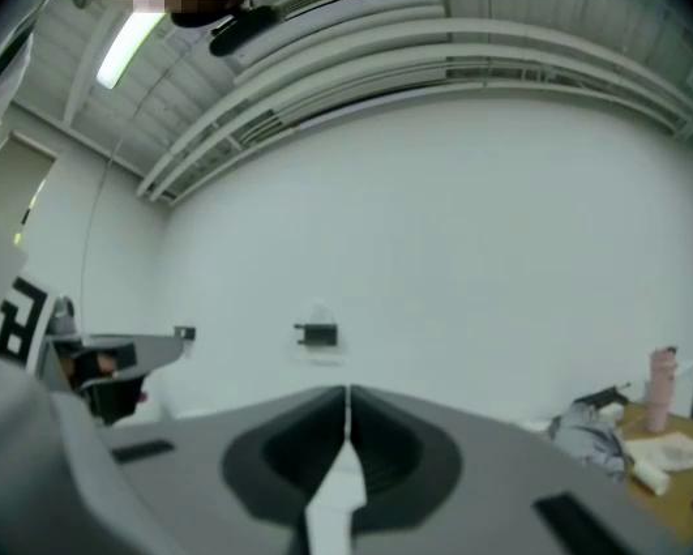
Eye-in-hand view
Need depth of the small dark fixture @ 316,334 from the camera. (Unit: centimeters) 86.8 cm.
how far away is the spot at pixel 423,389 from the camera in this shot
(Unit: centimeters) 66.1 cm.
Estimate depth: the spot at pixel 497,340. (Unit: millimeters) 614 mm.
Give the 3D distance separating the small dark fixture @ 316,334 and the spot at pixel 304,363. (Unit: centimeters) 15.2 cm.
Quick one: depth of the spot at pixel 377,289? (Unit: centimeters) 83.5 cm.
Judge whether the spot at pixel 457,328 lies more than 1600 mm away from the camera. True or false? False.
